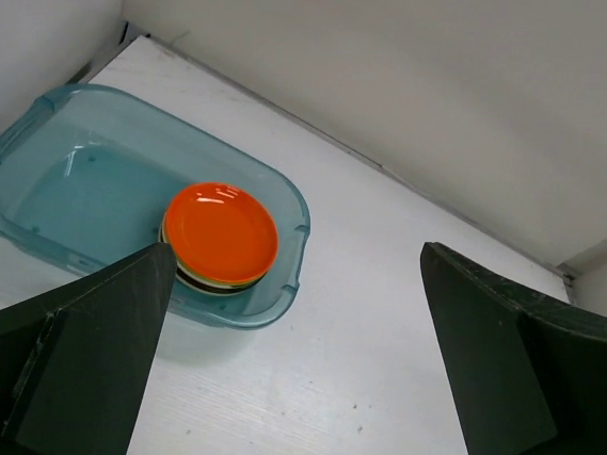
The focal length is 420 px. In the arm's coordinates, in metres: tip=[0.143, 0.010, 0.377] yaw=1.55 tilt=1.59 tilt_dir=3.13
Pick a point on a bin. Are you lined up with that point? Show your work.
Bin: pixel (31, 119)
Going straight down, the gripper lands at: (120, 442)
Gap right in the picture ≈ -0.189 m
Gap up in the picture ≈ 0.284 m
Picture right, in the arm's axes = (cos(yaw), sin(yaw)) = (cos(1.55), sin(1.55)) = (0.021, 1.000)
Picture up, in the arm's axes = (-sin(yaw), cos(yaw)) = (-1.000, 0.021)
Move = gap right × picture right + gap up × picture up = -0.189 × (0.021, 1.000) + 0.284 × (-1.000, 0.021) = (-0.288, -0.183) m
Target = tip + move = (0.143, 0.010) + (-0.288, -0.183) = (-0.145, -0.173) m
Length of the move = √((-0.288)² + (-0.183)²) = 0.341 m
Lined up (within 0.02 m)? 0.341 ≥ 0.02, so no
